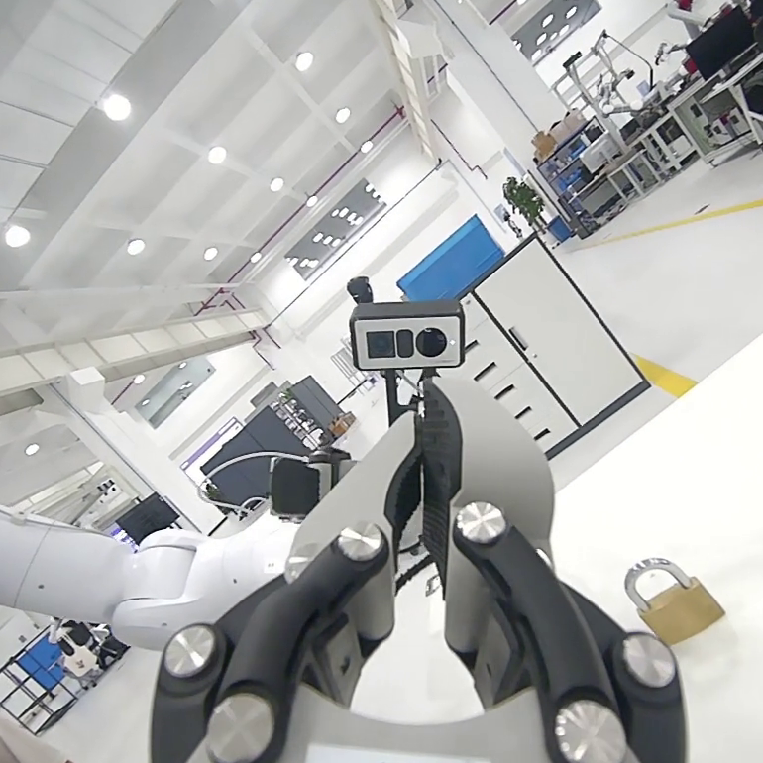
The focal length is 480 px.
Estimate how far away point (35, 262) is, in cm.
402.4
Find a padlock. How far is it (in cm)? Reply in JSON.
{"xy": [672, 603], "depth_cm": 29.8}
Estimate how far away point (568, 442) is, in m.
2.423
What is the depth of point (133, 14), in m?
2.894
